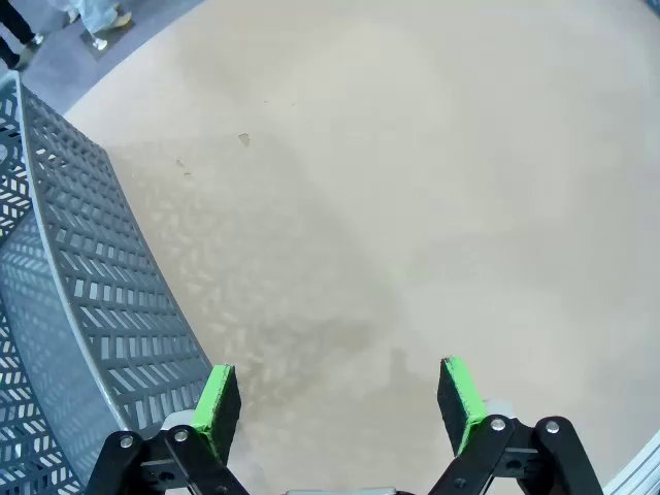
The camera is separated from point [186, 374] by 0.213 m.
The estimated depth of point [361, 88] from the camera is 0.275 m.
A string stretched from point [185, 343] to point [449, 230] would measure 0.198 m.
Relative to the camera, point [394, 94] sits at a depth of 0.271 m.
The actual distance between point [270, 403] and point [496, 54] is close to 0.331 m.
A string stretched from point [186, 374] to point [394, 94] would measure 0.250 m.
